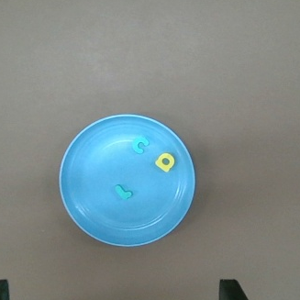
How far do the fingertips need to slide left or right to match up with the blue plate located at <99, 167> (meters)? Answer in a sentence.
Measured left/right from the fingertips, the blue plate located at <99, 167> sits 0.048 metres to the left.
If the hand keeps moving straight where it points, how far until the fingertips are level with the blue plate located at <99, 167> (meters)? Answer in a sentence.
In the gripper's forward direction, the gap from the tips to the blue plate located at <99, 167> measures 0.371 metres.
